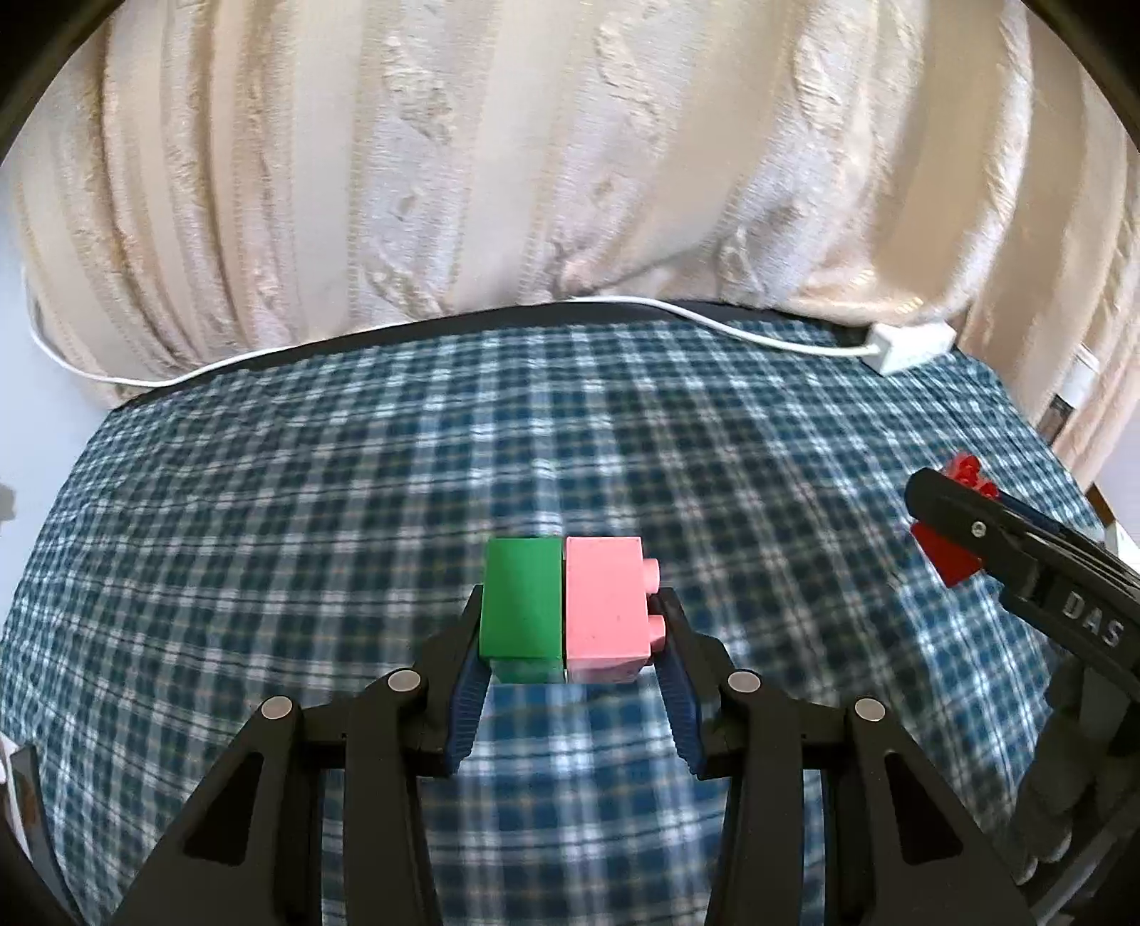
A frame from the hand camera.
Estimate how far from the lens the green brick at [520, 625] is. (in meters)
0.094m

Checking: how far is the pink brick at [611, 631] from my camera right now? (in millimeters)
94mm

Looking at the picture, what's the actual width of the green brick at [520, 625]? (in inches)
0.7in

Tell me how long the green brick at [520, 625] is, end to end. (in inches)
1.4in

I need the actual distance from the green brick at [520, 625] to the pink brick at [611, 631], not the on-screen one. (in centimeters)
2.0cm

